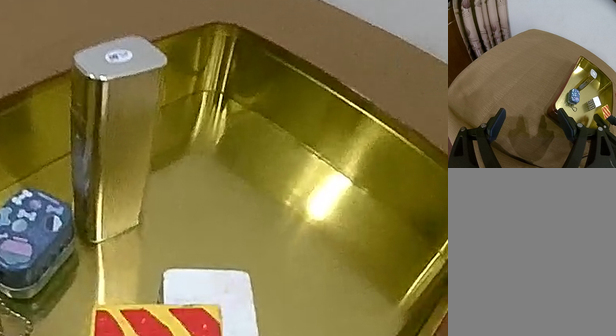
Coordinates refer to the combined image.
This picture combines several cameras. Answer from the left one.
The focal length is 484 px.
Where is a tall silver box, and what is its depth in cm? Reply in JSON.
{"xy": [119, 144], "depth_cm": 18.3}
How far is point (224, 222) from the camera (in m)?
0.24
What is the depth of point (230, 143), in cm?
27.8
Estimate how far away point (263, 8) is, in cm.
44.4
